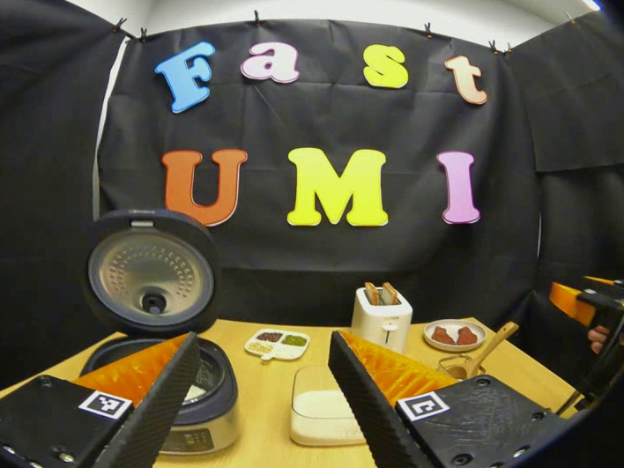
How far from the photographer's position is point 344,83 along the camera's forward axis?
2.788ft

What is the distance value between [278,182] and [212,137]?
11.25 inches

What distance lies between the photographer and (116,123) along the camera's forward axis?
2.583ft

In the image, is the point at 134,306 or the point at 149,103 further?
the point at 149,103

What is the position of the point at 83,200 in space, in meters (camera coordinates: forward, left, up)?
(0.737, 0.791, 0.118)

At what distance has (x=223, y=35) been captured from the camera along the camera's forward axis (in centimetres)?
80.8

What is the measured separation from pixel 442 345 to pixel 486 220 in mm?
553

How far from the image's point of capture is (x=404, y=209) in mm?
886

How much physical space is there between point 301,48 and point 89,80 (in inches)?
32.53

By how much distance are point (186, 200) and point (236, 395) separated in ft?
2.421

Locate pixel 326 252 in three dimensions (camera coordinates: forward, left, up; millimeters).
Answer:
(888, -47, -67)

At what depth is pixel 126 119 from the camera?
79.4 centimetres

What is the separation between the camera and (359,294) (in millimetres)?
674

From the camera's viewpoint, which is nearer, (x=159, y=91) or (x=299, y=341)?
(x=299, y=341)

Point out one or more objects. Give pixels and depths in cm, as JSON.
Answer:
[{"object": "rice cooker", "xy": [194, 406], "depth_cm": 25.3}, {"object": "small divided dish", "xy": [278, 343], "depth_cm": 67.2}, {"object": "white toaster", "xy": [381, 316], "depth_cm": 55.3}]

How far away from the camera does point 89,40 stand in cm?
54.8

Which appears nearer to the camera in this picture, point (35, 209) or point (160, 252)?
point (160, 252)

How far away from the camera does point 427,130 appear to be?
0.857m
